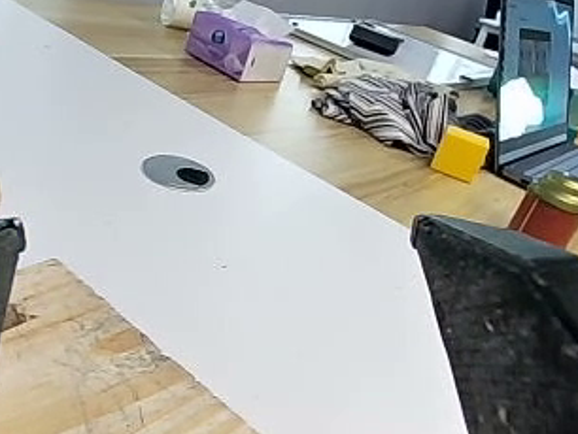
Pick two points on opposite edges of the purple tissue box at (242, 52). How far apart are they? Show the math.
True span ≈ 14.6 cm
Endpoints: (189, 32), (284, 69)
Span in the image = sqrt((284 - 189)^2 + (69 - 32)^2) = 102 px
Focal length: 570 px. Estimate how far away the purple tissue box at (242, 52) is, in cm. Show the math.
Depth = focal length * true span / span in the image = 570 * 14.6 / 102 = 81.6 cm
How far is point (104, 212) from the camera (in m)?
0.371
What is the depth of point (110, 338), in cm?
23.1
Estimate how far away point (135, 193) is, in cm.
40.1
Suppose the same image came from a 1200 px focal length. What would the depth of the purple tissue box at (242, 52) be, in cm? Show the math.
Depth = focal length * true span / span in the image = 1200 * 14.6 / 102 = 171.8 cm
